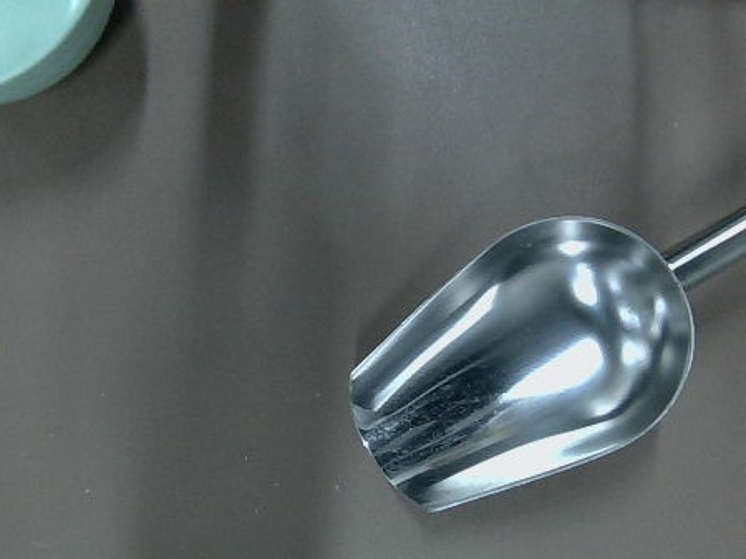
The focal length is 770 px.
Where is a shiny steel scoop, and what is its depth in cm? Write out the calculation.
Pixel: (551, 352)
Edges: (602, 221), (669, 406)
Size in pixels = sqrt((669 - 602)**2 + (406 - 221)**2) = 197 px
Physical size ~ 7.8 cm
Distance = focal length * physical size / size in pixels = 770 * 7.8 / 197 = 30.5 cm
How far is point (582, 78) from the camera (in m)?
0.346
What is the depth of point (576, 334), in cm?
31.8
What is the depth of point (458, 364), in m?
0.319
